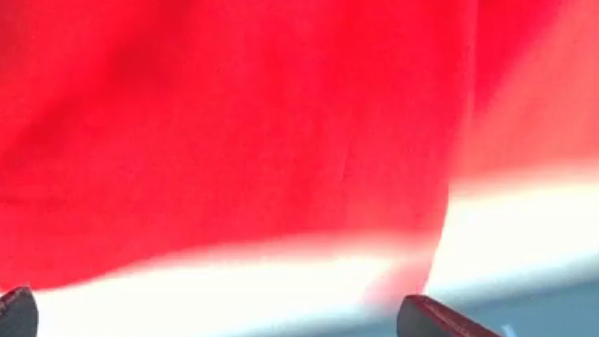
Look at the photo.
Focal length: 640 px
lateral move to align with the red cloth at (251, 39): 0.8 cm to the right
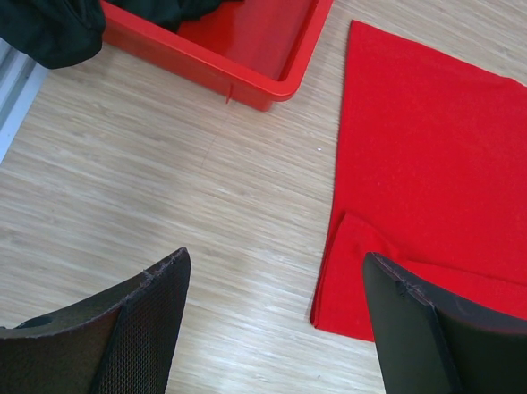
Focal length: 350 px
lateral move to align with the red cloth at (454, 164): 20.9 cm to the right
